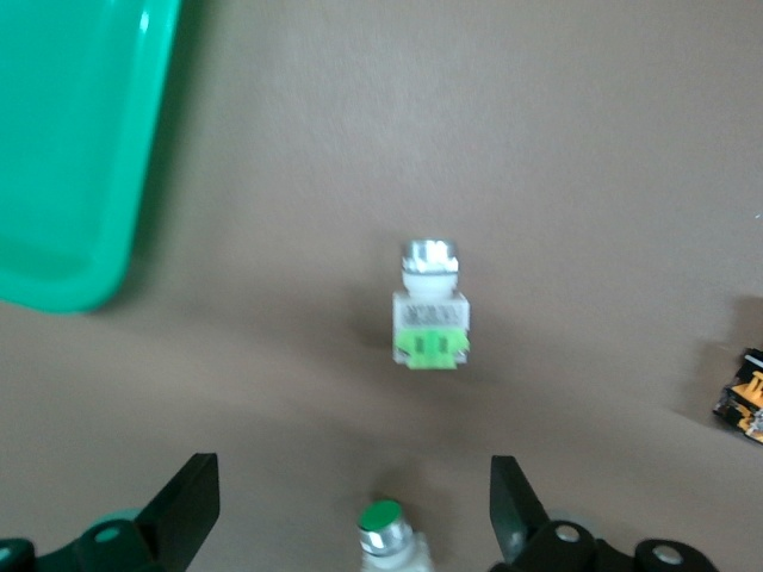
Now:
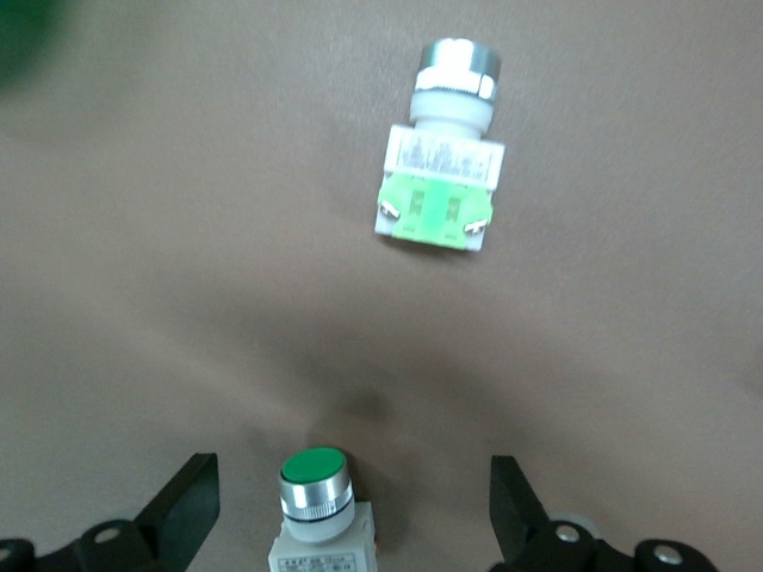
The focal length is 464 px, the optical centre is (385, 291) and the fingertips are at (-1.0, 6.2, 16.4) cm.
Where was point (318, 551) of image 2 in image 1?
out of view
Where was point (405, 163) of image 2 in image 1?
[408, 323]
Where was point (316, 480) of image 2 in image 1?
[383, 526]
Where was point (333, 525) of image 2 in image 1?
[402, 555]
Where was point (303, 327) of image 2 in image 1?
[358, 424]
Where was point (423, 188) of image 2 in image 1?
[422, 336]
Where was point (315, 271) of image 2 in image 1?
[359, 387]
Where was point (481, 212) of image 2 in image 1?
[461, 343]
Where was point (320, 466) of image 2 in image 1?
[384, 516]
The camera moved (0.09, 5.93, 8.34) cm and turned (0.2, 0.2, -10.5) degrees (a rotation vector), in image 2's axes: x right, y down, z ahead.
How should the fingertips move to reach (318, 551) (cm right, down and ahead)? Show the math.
Match in image 1: out of view, so can't triangulate
Estimated depth ~ 17.3 cm
Right of the camera = (x - centre x) * depth / focal length = (318 - 385) * 17.3 / 464 = -2.5 cm
Down from the camera = (y - centre y) * depth / focal length = (551 - 291) * 17.3 / 464 = 9.7 cm
Offset = (right, down, depth) - fingertips = (-2.5, 9.7, 17.3) - (-1.0, 6.2, 16.4) = (-1.5, 3.5, 0.9) cm
Between the fingers? no
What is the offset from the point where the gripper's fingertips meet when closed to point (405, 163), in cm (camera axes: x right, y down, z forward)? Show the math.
Match in image 1: (408, 323)
Lens distortion: small
Corrected for the turn = (408, 323) rotated by (-0.2, -0.2, 10.5) degrees = (400, 328)
Parallax in y = 328 - 163 = 165 px
Pixels from centre = 328 - 291 = 37 px
Depth = (focal length * move down - pixels from centre * move ahead) / parallax = (464 * 5.93 - 37 * 8.34) / 165 = (2751.52 - 308.58) / 165 = 2442.94 / 165 = 14.8 cm
Right of the camera = (x - centre x) * depth / focal length = (405 - 385) * 14.8 / 464 = 0.6 cm
Down from the camera = (y - centre y) * depth / focal length = (163 - 291) * 14.8 / 464 = -4.1 cm
Offset = (right, down, depth) - fingertips = (0.6, -4.1, 14.8) - (-1.0, 6.2, 16.4) = (1.6, -10.3, -1.6) cm
Between the fingers? no
